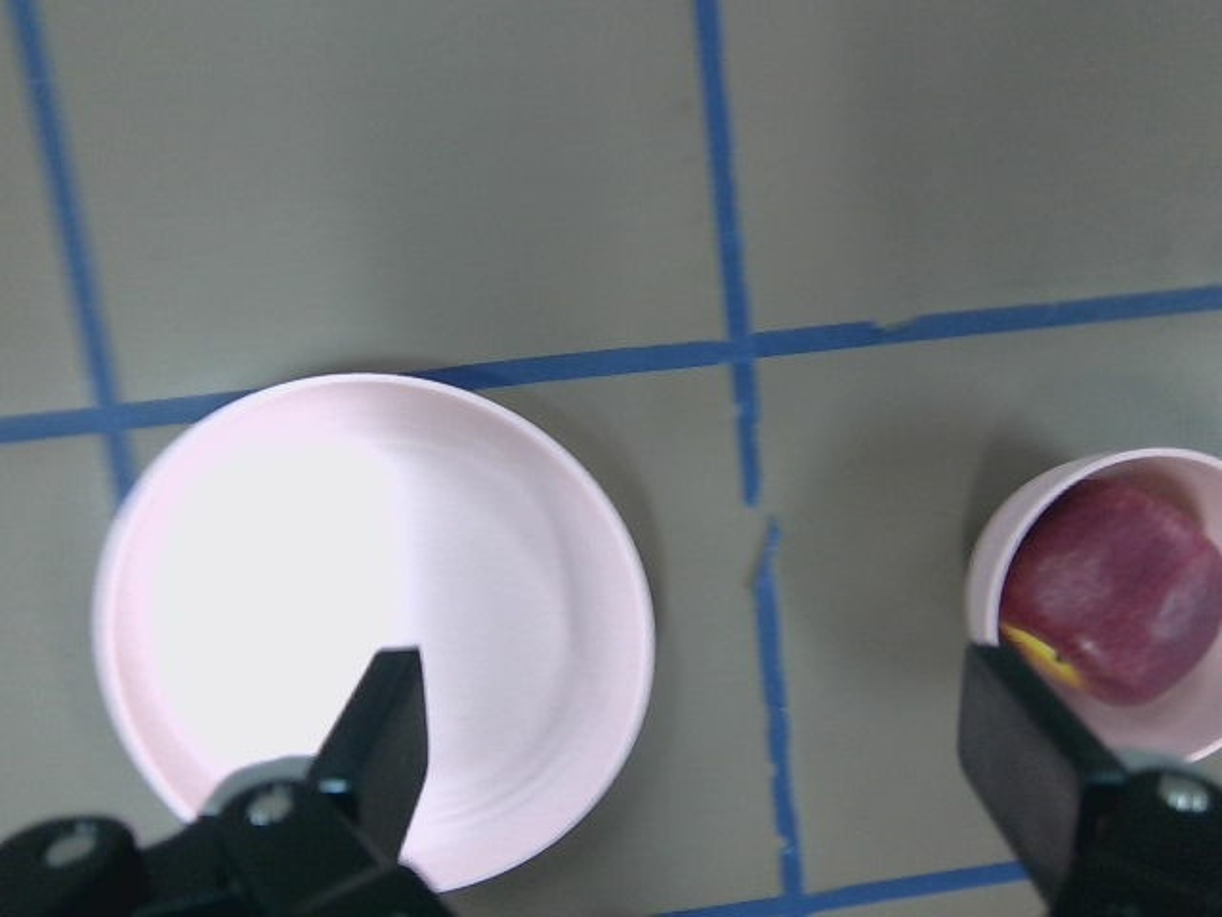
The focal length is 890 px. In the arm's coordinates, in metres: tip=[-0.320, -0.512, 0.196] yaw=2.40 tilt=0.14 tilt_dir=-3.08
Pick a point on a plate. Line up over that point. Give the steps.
Plate: at (333, 520)
Spot straight below the gripper: (619, 500)
Offset right in the image ≈ -0.111 m
Offset up in the image ≈ -0.004 m
Image right, in the arm's axes = (cos(yaw), sin(yaw)) = (cos(2.40), sin(2.40)) = (-0.737, 0.675)
Image up, in the arm's axes = (-sin(yaw), cos(yaw)) = (-0.675, -0.737)
Move = offset right * image right + offset up * image up = -0.111 * (-0.737, 0.675) + (-0.004) * (-0.675, -0.737) = (0.085, -0.072) m
Goal = tip + move = (-0.320, -0.512) + (0.085, -0.072) = (-0.235, -0.584) m
Length of the move = sqrt(0.085^2 + (-0.072)^2) = 0.111 m
Lined up before moving (within 0.02 m)? 0.111 >= 0.02, so no
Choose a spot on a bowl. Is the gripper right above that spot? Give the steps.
Bowl: at (1177, 725)
Spot straight below the gripper: (619, 500)
Offset right in the image ≈ 0.212 m
Offset up in the image ≈ -0.089 m
Image right, in the arm's axes = (cos(yaw), sin(yaw)) = (cos(2.40), sin(2.40)) = (-0.737, 0.675)
Image up, in the arm's axes = (-sin(yaw), cos(yaw)) = (-0.675, -0.737)
Move = offset right * image right + offset up * image up = 0.212 * (-0.737, 0.675) + (-0.089) * (-0.675, -0.737) = (-0.096, 0.209) m
Goal = tip + move = (-0.320, -0.512) + (-0.096, 0.209) = (-0.416, -0.303) m
Length of the move = sqrt((-0.096)^2 + 0.209^2) = 0.230 m
Lined up (within 0.02 m)? 0.230 >= 0.02, so no
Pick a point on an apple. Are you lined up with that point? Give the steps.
Apple: at (1114, 577)
Spot straight below the gripper: (619, 500)
Offset right in the image ≈ 0.172 m
Offset up in the image ≈ -0.025 m
Image right, in the arm's axes = (cos(yaw), sin(yaw)) = (cos(2.40), sin(2.40)) = (-0.737, 0.675)
Image up, in the arm's axes = (-sin(yaw), cos(yaw)) = (-0.675, -0.737)
Move = offset right * image right + offset up * image up = 0.172 * (-0.737, 0.675) + (-0.025) * (-0.675, -0.737) = (-0.110, 0.135) m
Goal = tip + move = (-0.320, -0.512) + (-0.110, 0.135) = (-0.430, -0.377) m
Length of the move = sqrt((-0.110)^2 + 0.135^2) = 0.174 m
Lined up (within 0.02 m)? 0.174 >= 0.02, so no
